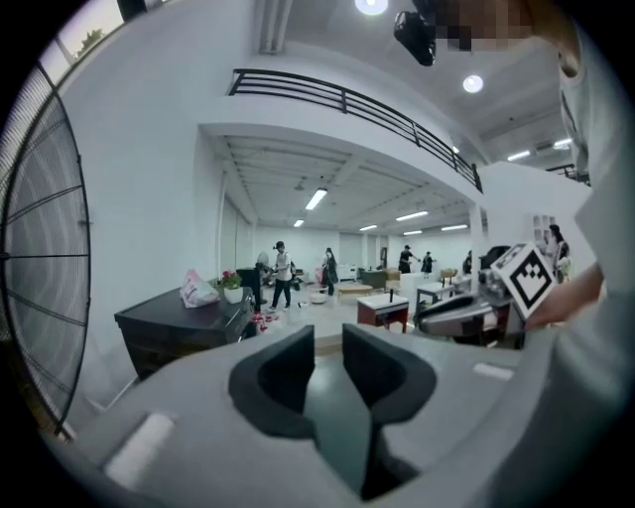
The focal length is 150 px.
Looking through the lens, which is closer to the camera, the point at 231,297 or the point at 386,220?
the point at 231,297

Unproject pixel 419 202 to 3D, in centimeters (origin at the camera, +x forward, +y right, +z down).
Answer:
(366.4, 272.3, -136.4)

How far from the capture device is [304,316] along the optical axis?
2.998m

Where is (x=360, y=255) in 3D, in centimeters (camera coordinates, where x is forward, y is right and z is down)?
(573.4, 150.2, 16.6)

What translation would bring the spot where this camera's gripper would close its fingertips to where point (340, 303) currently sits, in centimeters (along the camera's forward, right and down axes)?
(376.6, 48.9, 134.8)

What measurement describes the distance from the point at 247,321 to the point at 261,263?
342.4cm

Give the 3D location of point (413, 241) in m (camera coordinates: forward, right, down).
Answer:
(5.249, 3.514, -0.374)

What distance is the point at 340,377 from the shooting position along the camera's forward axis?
1038 mm

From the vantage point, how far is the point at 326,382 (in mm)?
985

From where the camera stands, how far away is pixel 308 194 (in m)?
3.670

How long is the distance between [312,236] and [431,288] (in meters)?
4.346

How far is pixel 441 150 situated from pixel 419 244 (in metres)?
3.698

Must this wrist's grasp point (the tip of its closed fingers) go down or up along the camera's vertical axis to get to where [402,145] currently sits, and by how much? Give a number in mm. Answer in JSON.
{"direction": "up", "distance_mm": 1584}

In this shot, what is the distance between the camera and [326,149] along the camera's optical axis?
6.397ft

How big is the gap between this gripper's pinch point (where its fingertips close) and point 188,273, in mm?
831

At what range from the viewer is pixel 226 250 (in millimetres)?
2937

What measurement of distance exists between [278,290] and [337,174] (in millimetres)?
2829

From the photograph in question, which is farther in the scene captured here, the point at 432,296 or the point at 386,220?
the point at 386,220

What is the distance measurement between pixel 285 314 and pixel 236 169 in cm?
307.1

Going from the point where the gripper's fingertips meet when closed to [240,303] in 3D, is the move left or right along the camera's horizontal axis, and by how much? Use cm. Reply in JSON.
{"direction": "left", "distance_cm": 39.1}

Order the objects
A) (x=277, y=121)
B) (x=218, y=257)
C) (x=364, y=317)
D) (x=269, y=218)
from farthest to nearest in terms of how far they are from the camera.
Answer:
1. (x=269, y=218)
2. (x=218, y=257)
3. (x=364, y=317)
4. (x=277, y=121)

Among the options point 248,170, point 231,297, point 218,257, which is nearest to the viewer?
point 231,297

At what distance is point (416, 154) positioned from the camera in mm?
1819

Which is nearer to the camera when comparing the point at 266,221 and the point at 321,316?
the point at 321,316

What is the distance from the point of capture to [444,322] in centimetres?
15.5

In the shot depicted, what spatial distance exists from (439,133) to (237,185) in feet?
14.485

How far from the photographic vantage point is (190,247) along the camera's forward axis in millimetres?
1272
